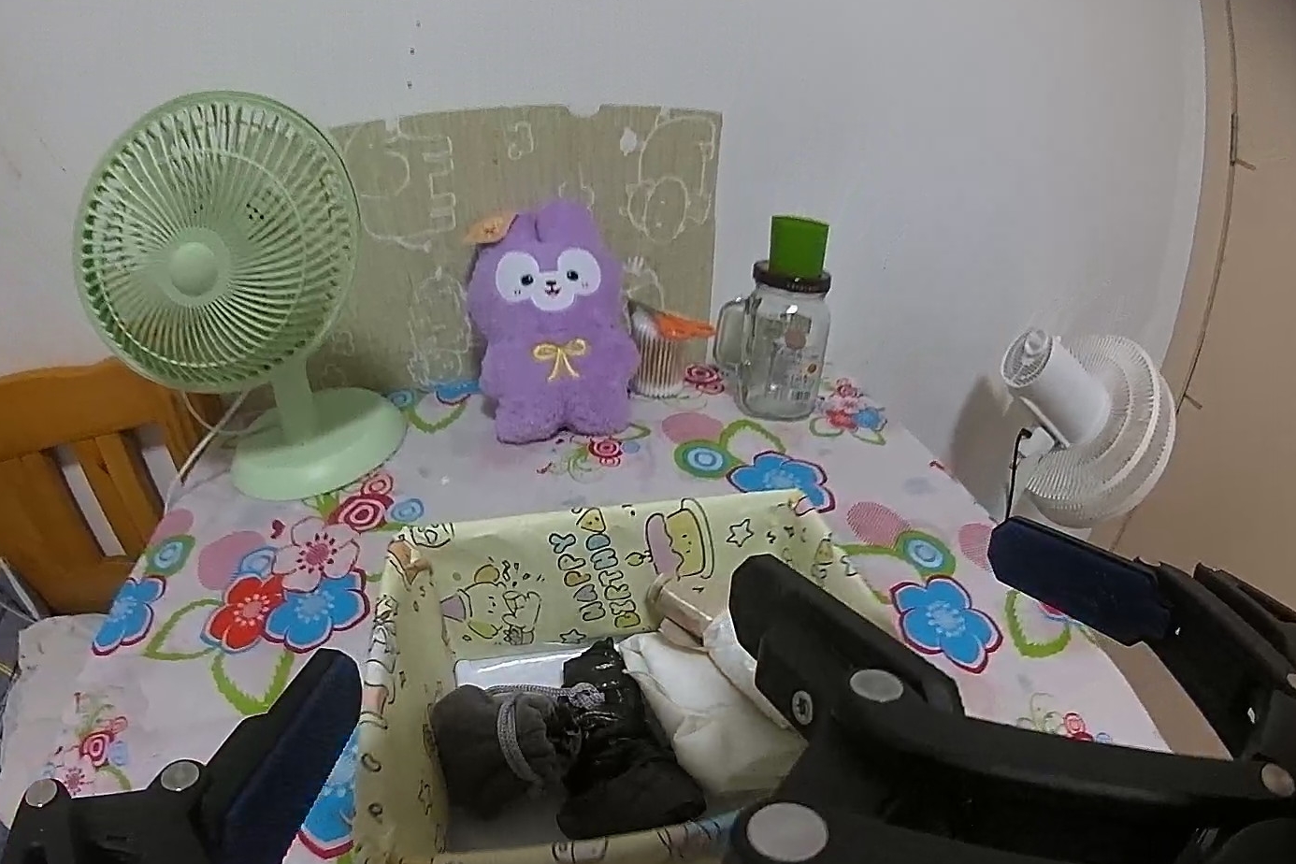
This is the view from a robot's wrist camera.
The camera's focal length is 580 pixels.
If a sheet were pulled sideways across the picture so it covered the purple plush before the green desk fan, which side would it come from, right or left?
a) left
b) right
b) right
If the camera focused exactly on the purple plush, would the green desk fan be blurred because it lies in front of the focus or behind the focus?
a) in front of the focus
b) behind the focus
a) in front of the focus
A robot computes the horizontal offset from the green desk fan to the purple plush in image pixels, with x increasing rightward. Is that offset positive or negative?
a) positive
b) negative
a) positive
